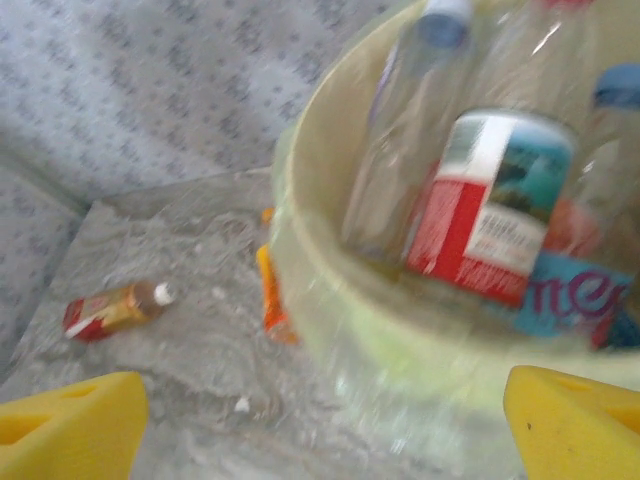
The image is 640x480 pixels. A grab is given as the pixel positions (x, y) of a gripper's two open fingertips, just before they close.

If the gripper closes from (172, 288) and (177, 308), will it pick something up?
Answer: Yes

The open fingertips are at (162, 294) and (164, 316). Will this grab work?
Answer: No

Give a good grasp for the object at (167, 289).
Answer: [[162, 312], [181, 287]]

